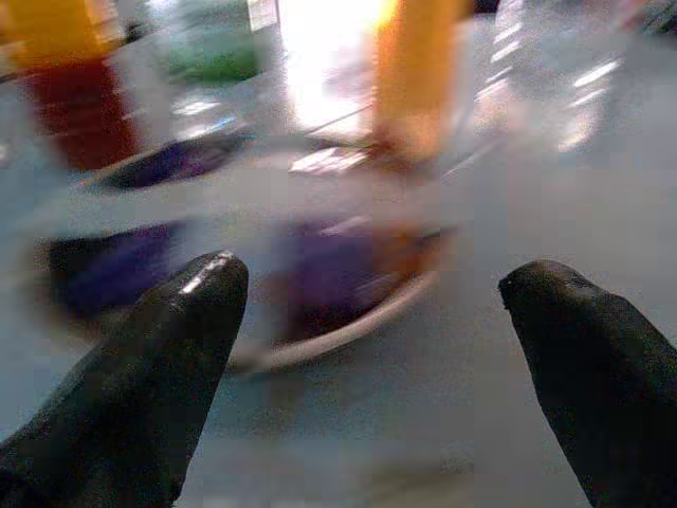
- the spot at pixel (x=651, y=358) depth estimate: 6 cm
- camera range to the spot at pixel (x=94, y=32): 23 cm
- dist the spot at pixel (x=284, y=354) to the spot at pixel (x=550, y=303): 6 cm
